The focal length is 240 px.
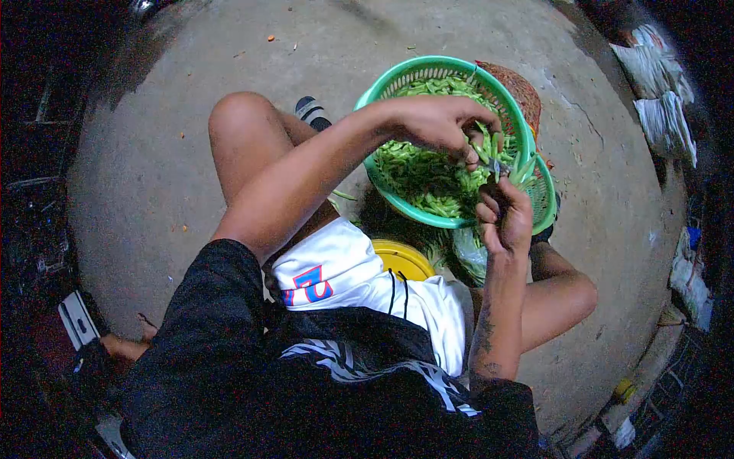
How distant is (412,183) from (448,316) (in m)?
0.25

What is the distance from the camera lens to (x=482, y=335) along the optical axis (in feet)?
1.03

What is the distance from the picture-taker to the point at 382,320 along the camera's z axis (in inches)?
14.59

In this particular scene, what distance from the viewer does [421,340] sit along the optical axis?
1.218 feet

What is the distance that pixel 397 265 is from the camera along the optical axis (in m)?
0.60

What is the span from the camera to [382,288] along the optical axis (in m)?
0.41

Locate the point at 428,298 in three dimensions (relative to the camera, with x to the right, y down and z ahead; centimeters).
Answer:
(12.7, 12.8, 43.8)

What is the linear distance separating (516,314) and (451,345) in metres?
0.14

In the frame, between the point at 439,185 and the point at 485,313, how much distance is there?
8.57 inches

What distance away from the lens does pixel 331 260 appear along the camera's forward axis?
14.67 inches

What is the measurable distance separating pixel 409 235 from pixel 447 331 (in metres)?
0.45

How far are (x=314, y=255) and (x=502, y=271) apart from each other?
0.917ft

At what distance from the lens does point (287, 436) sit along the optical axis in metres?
0.27

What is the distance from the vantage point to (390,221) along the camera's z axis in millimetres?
807

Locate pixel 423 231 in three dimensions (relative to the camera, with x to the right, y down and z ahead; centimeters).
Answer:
(20.7, -0.7, 79.5)

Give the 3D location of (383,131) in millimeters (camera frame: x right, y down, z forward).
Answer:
(21, -105, 227)

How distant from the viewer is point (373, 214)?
0.81 metres

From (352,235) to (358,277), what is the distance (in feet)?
0.26
